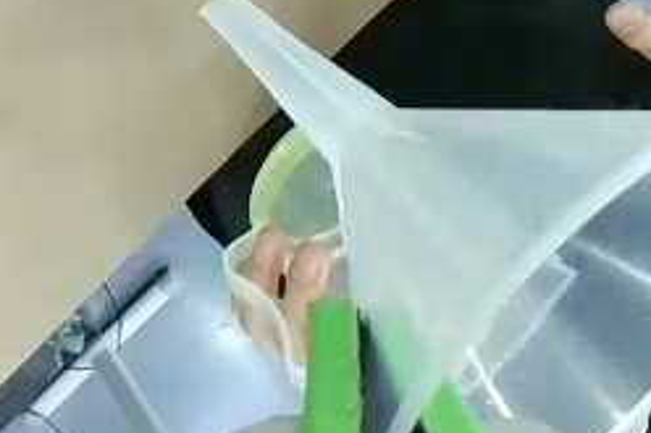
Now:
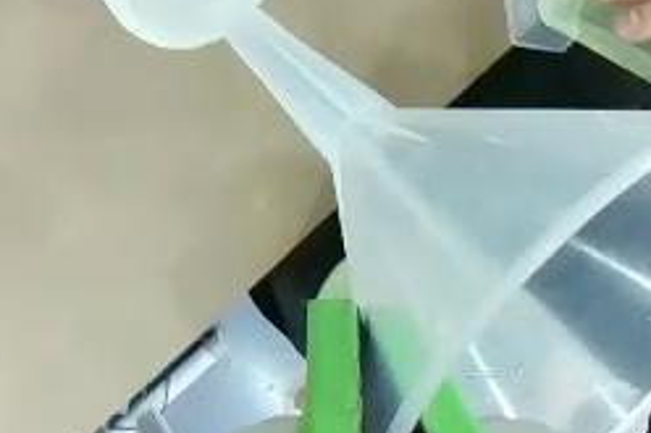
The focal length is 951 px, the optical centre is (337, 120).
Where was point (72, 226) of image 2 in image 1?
[14, 133]
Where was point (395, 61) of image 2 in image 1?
out of view
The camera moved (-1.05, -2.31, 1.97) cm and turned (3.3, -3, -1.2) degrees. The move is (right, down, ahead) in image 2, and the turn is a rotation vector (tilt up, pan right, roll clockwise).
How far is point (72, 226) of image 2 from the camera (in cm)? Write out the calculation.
In image 1: (14, 133)
Lens distortion: too large to triangulate
Depth by eye ≈ 48.9 cm
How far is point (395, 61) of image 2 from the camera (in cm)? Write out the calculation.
In image 1: out of view, so can't triangulate
Depth by eye ≈ 55.5 cm
